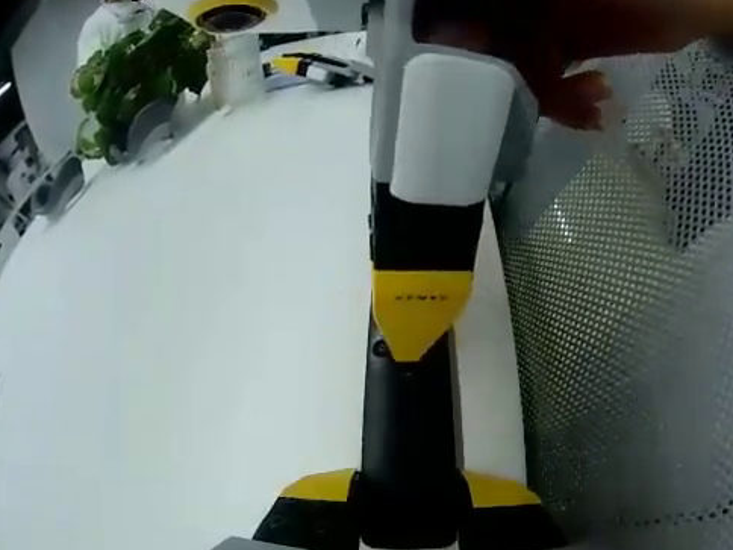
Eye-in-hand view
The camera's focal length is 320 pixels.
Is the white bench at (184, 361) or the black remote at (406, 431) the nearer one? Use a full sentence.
Of the black remote at (406, 431) and the white bench at (184, 361), the one nearer the lens is the black remote.
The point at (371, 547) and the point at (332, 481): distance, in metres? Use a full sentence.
The straight-line distance between the point at (371, 547) and the point at (332, 481) is 0.044 metres.
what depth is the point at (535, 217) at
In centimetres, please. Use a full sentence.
From where the picture was taken, the point at (535, 217) is about 17.8 centimetres away.
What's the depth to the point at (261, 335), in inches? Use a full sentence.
From the lens, the point at (261, 335) is about 6.8 inches away.
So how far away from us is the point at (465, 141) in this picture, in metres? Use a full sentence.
The point at (465, 141) is at a depth of 0.053 metres.
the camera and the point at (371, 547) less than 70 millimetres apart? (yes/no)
no
